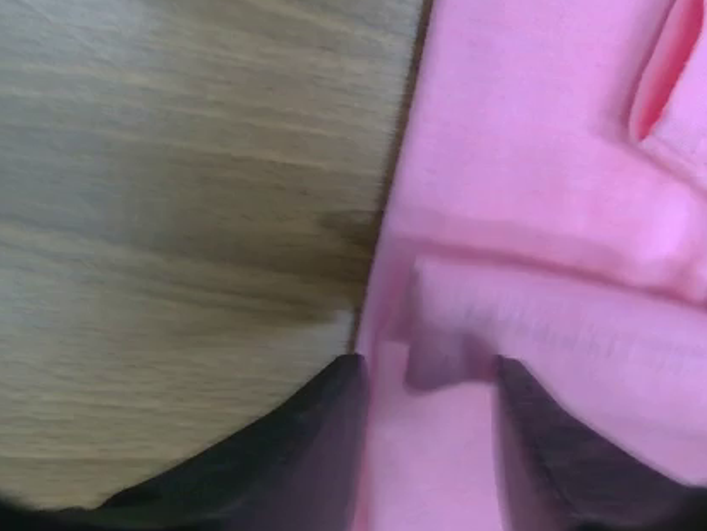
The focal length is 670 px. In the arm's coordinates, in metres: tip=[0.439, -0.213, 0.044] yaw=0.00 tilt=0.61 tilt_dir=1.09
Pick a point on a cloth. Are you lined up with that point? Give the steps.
Cloth: at (695, 182)
Going straight down, the gripper lands at: (416, 349)
Offset right in the image ≈ 0.071 m
Offset up in the image ≈ 0.035 m
Image right, in the arm's axes = (cos(yaw), sin(yaw)) = (cos(0.00), sin(0.00)) = (1.000, 0.000)
Image up, in the arm's axes = (-sin(yaw), cos(yaw)) = (0.000, 1.000)
Move = offset right × image right + offset up × image up = 0.071 × (1.000, 0.000) + 0.035 × (0.000, 1.000) = (0.071, 0.035) m
Target = tip + move = (0.439, -0.213) + (0.071, 0.035) = (0.510, -0.178) m
Length of the move = √(0.071² + 0.035²) = 0.079 m
Lined up (within 0.02 m)? 0.079 ≥ 0.02, so no
